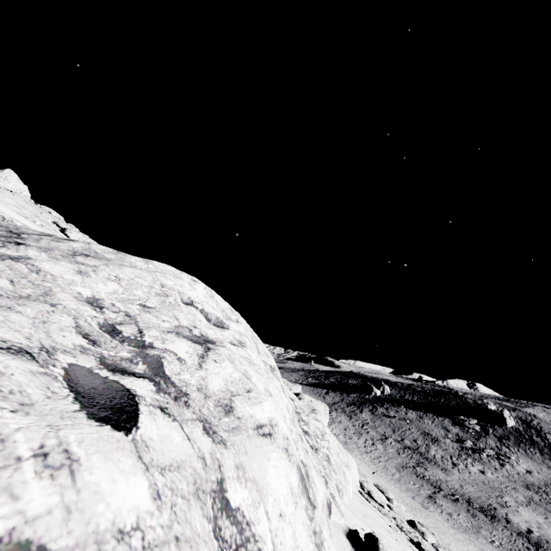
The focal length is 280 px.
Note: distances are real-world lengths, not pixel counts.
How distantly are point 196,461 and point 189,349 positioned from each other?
1892 mm

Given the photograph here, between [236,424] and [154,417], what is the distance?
1315 millimetres

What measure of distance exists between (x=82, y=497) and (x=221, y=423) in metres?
2.19

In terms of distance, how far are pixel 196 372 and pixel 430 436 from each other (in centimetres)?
5411

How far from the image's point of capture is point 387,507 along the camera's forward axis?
1252 cm

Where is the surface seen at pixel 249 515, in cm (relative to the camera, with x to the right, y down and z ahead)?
(-28, 257, 295)

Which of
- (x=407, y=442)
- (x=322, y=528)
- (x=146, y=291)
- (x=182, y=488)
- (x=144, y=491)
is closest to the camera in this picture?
(x=144, y=491)

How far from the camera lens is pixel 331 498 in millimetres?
5879

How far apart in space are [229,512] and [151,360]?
202 cm

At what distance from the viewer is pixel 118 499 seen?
1.85 m

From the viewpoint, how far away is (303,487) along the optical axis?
4266mm

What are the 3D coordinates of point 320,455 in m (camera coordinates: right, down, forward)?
(1.36, 5.41, 8.27)

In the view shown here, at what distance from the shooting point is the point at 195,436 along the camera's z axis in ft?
10.4

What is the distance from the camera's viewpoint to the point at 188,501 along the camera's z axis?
236 cm

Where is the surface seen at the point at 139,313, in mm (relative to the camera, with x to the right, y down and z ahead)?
(-2295, 644, 4633)

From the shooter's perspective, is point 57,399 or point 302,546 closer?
point 57,399

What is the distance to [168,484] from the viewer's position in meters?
2.33

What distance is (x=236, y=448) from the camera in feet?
11.5

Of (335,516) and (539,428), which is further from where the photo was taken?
(539,428)

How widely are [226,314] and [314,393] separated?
197 ft

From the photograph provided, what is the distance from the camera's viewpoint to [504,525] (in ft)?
76.9

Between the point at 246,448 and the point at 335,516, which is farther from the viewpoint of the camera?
the point at 335,516

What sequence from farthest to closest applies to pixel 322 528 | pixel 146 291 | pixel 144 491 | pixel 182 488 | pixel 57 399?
pixel 146 291 → pixel 322 528 → pixel 182 488 → pixel 57 399 → pixel 144 491
